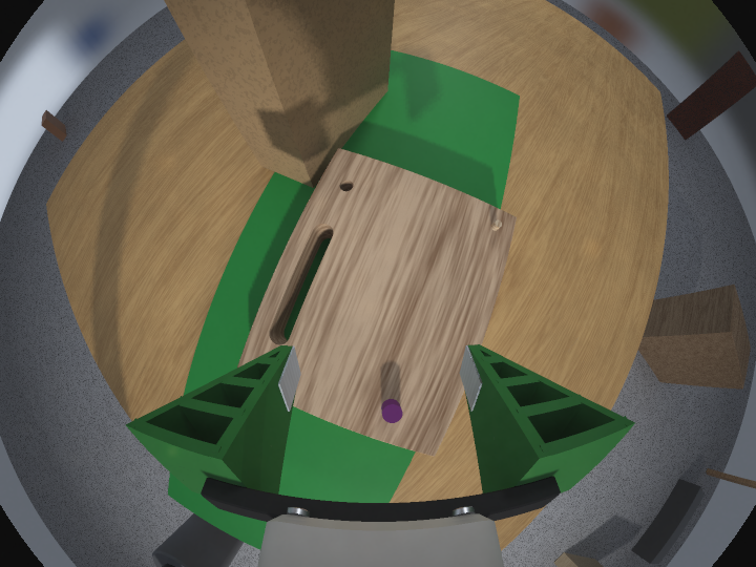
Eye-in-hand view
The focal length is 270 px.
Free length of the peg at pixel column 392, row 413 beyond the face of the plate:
13 millimeters
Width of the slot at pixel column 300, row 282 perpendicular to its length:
15 millimeters
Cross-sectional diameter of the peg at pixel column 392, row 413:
12 millimeters
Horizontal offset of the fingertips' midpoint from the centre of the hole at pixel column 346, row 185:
115 millimeters
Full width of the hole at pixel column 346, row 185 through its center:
10 millimeters
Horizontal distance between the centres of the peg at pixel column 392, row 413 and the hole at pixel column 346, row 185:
155 millimeters
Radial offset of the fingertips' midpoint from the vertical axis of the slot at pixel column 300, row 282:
65 millimeters
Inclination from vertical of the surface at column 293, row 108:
0 deg
